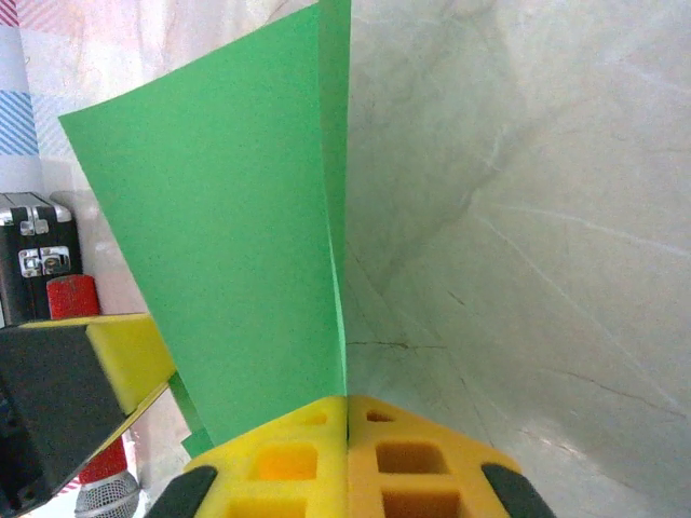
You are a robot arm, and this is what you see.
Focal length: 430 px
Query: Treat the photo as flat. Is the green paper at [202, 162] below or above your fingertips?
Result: above
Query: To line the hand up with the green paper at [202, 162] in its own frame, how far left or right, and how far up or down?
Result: left 4.4 cm, up 4.2 cm
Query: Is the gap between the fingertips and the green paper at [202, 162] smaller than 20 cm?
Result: yes
